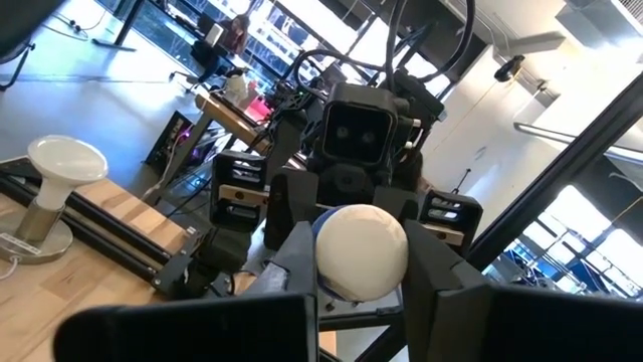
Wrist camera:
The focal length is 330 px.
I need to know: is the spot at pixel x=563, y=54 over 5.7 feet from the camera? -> yep
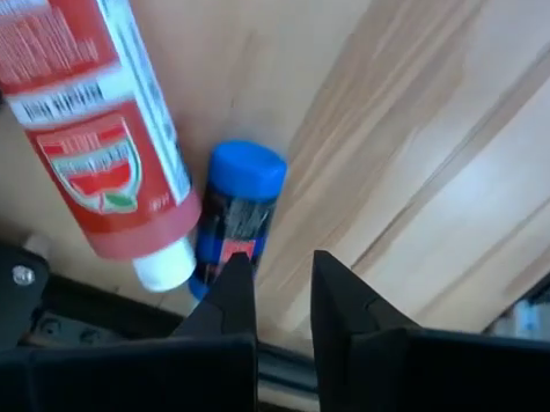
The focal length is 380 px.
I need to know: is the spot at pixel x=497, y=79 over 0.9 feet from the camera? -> nope
